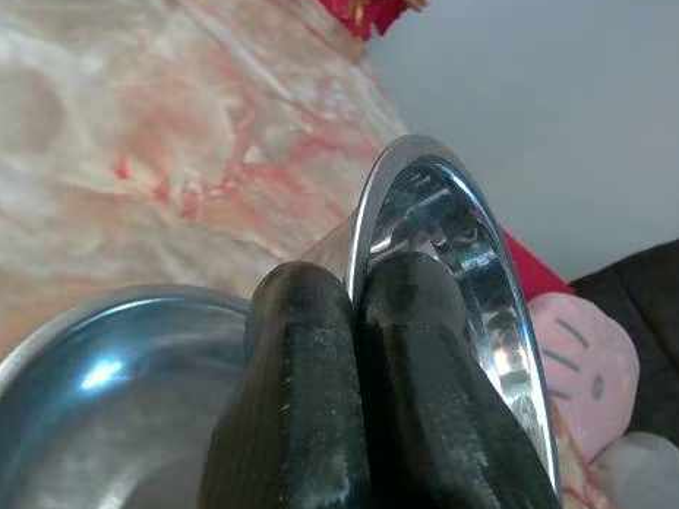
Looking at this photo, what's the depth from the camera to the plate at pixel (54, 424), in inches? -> Estimated at 6.6 inches.
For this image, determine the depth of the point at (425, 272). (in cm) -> 9.5 centimetres or so.
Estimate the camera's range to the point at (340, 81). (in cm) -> It's roughly 67.7 centimetres from the lens.
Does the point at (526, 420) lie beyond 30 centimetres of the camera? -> No.
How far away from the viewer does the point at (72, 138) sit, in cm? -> I'd say 26.7 centimetres.
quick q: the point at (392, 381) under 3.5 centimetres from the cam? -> No.
